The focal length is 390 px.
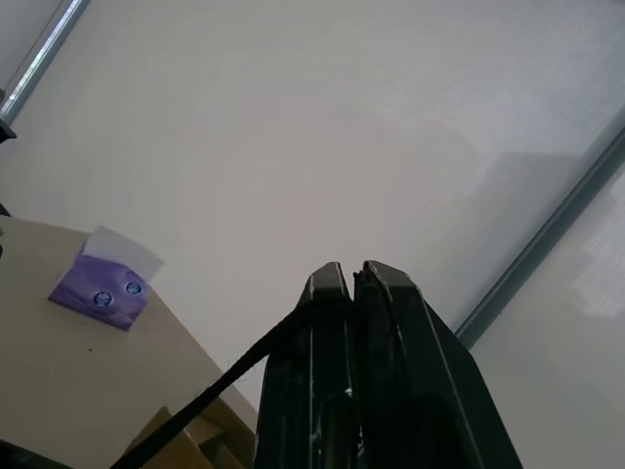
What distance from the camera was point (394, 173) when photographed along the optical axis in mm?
728

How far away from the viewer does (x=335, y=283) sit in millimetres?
81

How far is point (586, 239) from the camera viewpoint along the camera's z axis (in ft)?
2.13

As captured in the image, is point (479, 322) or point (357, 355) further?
point (479, 322)

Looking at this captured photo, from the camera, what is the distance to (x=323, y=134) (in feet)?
2.49

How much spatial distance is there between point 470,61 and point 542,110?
0.511ft

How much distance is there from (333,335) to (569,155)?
76.6 centimetres

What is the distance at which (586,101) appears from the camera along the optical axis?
65.8 centimetres

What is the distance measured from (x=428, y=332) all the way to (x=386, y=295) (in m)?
0.01

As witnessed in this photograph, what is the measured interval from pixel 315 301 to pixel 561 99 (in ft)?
2.56

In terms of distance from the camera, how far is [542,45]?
66.9cm

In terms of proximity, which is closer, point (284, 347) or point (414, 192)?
point (284, 347)

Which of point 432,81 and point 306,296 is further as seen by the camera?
point 432,81

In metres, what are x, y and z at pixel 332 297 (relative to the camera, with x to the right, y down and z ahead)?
(0.005, 0.012, 0.074)

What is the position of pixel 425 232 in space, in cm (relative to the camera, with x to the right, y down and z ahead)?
(22.1, -0.5, 71.9)

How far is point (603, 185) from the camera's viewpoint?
0.65 metres

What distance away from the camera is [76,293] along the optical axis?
0.46m

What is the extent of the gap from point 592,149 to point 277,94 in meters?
0.58

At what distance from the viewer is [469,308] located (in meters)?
0.71

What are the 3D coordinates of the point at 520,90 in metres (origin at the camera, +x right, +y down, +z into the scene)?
(0.380, -0.257, 0.679)

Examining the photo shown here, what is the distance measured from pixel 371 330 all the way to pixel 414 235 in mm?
681
